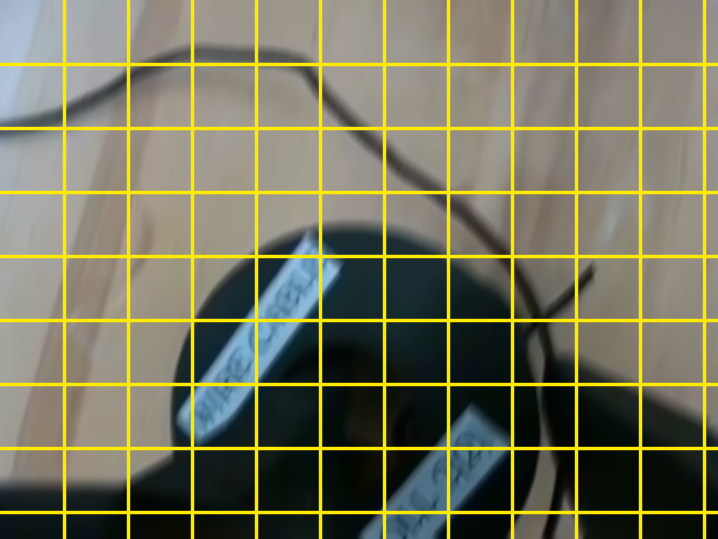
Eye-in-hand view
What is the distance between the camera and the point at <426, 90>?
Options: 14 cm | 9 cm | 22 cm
14 cm
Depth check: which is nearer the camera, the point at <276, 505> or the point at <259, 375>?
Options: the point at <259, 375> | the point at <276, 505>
the point at <276, 505>
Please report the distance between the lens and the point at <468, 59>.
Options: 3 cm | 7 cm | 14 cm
14 cm
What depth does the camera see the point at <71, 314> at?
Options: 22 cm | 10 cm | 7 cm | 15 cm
15 cm
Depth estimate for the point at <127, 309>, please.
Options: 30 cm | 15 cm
15 cm
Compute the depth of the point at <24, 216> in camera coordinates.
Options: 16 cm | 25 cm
16 cm
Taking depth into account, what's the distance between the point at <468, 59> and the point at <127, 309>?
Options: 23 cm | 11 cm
11 cm
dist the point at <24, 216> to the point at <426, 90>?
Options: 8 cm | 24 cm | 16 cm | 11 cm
11 cm
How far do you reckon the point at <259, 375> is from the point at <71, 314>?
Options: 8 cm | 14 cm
8 cm
